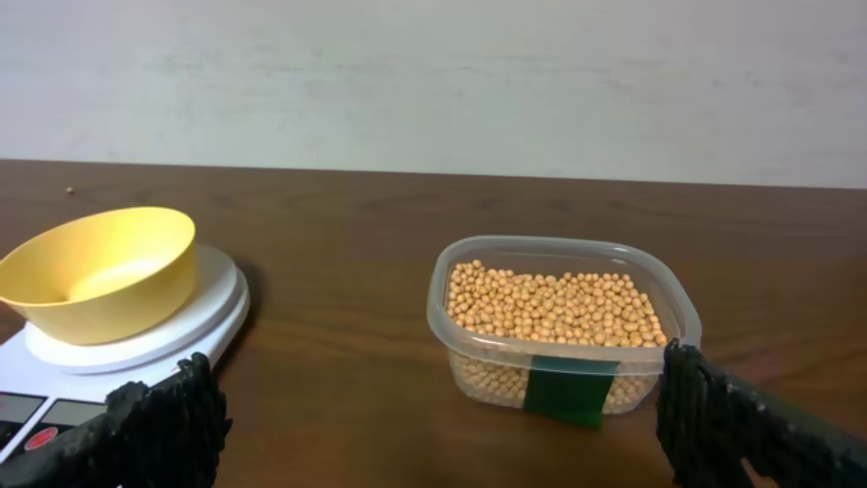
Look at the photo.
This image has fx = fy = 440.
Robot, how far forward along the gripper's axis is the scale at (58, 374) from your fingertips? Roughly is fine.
The scale at (58, 374): 15 centimetres.
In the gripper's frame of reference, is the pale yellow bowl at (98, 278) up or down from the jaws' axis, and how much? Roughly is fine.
Move the gripper 9 centimetres down.
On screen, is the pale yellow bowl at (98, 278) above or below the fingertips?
The pale yellow bowl at (98, 278) appears above the fingertips in the shot.
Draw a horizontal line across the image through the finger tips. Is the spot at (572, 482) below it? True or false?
True.
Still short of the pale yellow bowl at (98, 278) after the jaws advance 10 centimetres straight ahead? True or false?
True
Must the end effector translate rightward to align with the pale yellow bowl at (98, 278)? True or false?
False
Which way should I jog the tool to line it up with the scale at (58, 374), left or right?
I'm going with left.
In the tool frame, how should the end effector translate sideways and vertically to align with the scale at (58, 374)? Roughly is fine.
You'd move 24 centimetres left and 13 centimetres down.
